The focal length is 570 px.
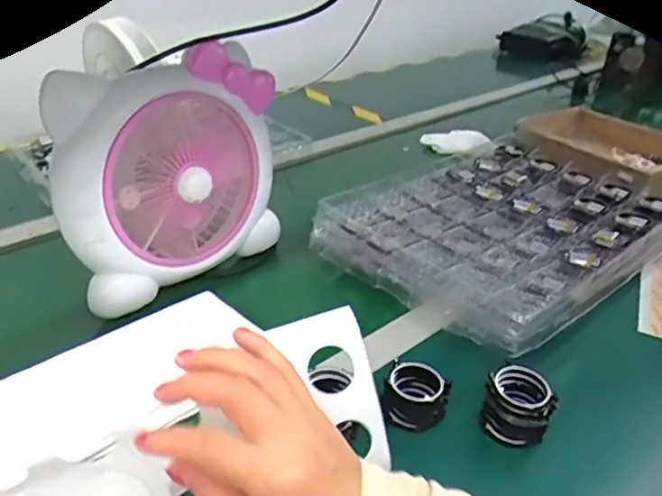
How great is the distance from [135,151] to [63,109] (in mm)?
131

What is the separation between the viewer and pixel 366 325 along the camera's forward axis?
725mm

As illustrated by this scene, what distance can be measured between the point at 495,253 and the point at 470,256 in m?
0.044

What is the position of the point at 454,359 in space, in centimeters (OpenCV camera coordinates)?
(12.0, 10.9, 55.6)

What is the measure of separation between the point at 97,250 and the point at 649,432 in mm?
580

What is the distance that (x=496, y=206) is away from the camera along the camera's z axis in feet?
2.620

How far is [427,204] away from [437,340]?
0.275 metres

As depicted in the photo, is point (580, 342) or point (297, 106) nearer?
point (580, 342)

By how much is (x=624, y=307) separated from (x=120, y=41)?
1133 millimetres

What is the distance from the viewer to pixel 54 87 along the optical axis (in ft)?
1.732

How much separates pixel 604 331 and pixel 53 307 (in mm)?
697

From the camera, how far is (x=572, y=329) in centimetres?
59.2

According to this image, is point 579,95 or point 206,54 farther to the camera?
point 579,95

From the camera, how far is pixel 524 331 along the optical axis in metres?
0.540

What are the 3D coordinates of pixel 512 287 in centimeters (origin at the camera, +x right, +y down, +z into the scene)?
(19.4, 4.2, 60.7)

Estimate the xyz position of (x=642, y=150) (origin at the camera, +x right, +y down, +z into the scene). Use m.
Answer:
(0.664, -0.208, 1.209)

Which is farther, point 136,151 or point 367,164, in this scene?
point 367,164

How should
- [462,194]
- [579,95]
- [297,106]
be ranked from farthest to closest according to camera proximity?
1. [579,95]
2. [297,106]
3. [462,194]

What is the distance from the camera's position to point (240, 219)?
2.317ft

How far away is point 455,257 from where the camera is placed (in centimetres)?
65.1

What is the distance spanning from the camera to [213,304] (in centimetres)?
60.7

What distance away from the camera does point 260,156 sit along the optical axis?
0.695 metres

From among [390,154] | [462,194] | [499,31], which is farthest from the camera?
[499,31]
